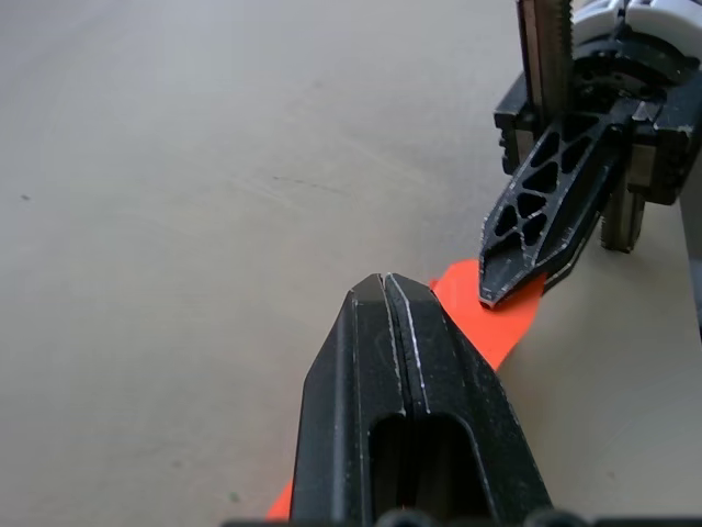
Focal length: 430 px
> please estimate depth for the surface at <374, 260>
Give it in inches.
7.3 in.
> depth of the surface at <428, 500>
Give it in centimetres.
6.3 cm.
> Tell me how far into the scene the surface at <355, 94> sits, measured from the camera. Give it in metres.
0.250 m.
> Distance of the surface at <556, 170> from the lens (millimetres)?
135 mm.
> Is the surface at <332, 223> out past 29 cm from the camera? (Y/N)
N.
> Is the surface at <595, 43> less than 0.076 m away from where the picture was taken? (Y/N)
N.
